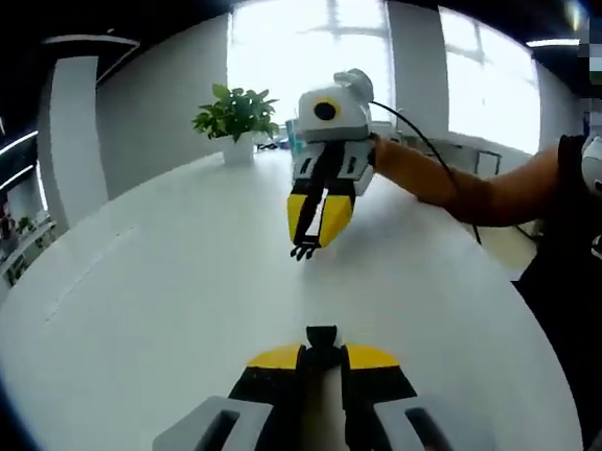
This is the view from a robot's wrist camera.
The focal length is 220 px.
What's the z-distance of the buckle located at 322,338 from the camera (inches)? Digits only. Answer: 5
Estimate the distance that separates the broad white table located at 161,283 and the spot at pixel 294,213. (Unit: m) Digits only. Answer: 0.16
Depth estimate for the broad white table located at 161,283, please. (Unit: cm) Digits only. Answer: 20
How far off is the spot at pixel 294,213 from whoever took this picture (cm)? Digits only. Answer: 21
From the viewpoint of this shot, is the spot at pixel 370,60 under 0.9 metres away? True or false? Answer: False.
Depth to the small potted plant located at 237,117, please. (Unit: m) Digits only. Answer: 0.77
